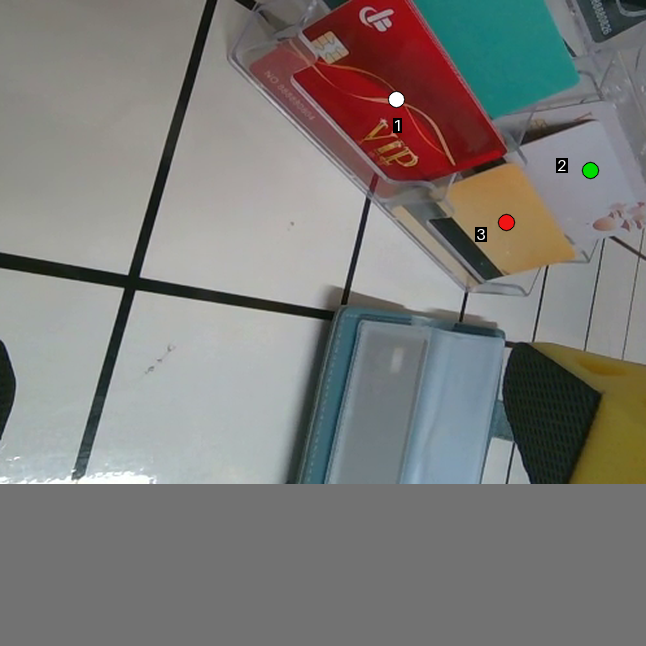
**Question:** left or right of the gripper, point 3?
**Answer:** Hmm, right.

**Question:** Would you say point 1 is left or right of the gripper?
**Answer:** That's right.

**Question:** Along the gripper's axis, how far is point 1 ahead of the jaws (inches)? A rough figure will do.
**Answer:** Approx. 4 inches.

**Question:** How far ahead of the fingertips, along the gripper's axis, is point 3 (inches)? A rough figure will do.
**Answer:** 5 inches from the fingertips.

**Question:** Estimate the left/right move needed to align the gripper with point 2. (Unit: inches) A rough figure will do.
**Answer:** Something like 5 inches right.

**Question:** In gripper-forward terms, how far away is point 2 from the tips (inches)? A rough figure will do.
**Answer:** 5 inches or so.

